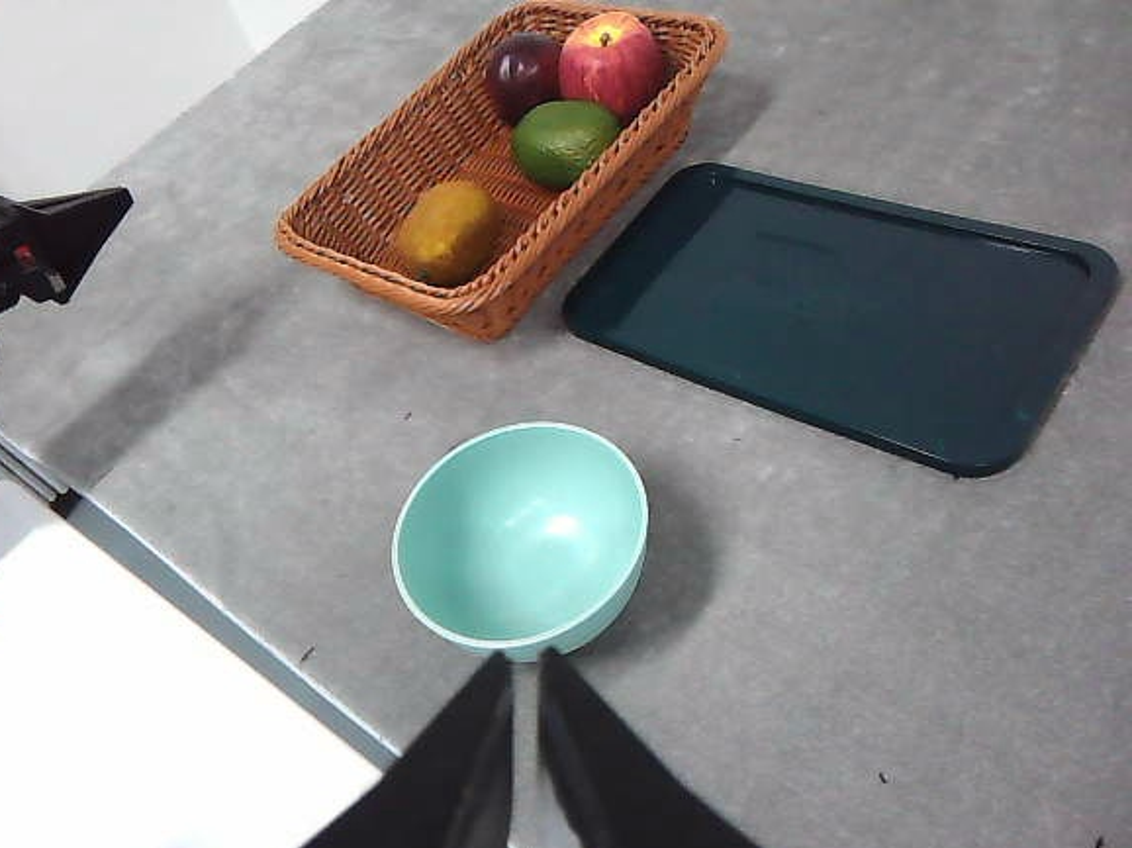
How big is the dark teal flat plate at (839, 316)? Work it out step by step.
Real size ≈ 26.9 cm
Edge pixels: (632, 221), (1067, 376)
Size in the image = √((1067 − 632)² + (376 − 221)²) = 462 px
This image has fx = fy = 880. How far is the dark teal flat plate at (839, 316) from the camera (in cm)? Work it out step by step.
Depth = focal length × real size ÷ size in the image = 880 × 26.9 ÷ 462 = 51.2 cm
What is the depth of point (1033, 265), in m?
0.47
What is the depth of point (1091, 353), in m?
0.43
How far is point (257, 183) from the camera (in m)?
0.74
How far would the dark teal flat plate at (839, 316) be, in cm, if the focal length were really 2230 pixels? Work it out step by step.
Depth = focal length × real size ÷ size in the image = 2230 × 26.9 ÷ 462 = 129.8 cm
